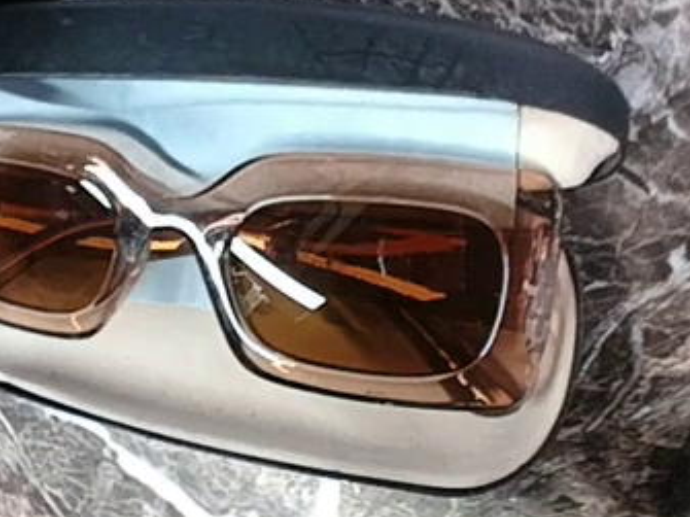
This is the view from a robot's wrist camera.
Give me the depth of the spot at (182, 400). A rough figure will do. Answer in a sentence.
The spot at (182, 400) lies at roughly 14 centimeters from the camera.
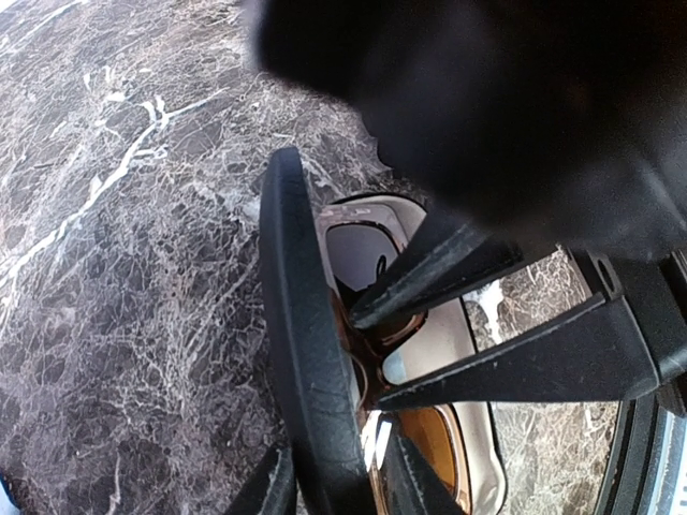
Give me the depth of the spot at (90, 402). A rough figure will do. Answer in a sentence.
The spot at (90, 402) lies at roughly 13 centimeters from the camera.
